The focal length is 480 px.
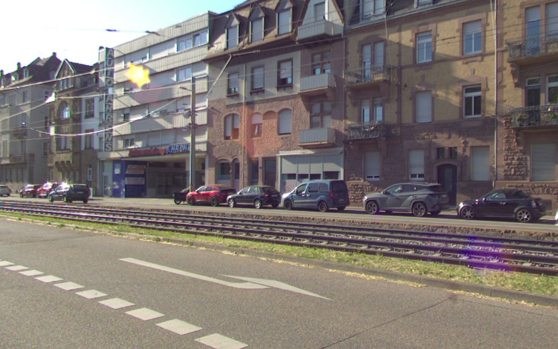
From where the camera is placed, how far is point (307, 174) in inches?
1335

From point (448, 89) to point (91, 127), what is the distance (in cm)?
4333

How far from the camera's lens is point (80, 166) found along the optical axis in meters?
58.5

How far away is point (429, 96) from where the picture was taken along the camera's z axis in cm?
2785

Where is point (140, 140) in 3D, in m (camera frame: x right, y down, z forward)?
(-13.95, -3.30, 49.70)

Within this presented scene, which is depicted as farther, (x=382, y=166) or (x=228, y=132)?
(x=228, y=132)

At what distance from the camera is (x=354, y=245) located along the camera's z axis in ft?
39.8

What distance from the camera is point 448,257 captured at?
10.3 metres

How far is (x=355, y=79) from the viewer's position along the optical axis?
31.2 m

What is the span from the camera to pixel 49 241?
1195cm

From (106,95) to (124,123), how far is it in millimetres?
3536

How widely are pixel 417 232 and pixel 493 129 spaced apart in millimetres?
13356

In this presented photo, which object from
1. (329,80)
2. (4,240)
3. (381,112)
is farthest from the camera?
(329,80)

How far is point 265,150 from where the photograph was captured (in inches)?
1457

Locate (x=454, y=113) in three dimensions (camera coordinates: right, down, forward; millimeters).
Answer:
(9892, -3304, 26557)

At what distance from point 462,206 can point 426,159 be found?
6568 millimetres

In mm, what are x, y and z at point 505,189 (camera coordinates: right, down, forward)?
(9887, 654, 20428)

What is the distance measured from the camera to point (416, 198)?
22.9 m

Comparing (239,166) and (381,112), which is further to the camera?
(239,166)

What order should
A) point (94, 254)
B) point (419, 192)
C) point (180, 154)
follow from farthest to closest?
point (180, 154) → point (419, 192) → point (94, 254)

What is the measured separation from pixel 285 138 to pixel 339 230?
21.3 meters

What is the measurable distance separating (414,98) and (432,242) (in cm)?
1740

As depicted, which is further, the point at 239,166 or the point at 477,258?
the point at 239,166
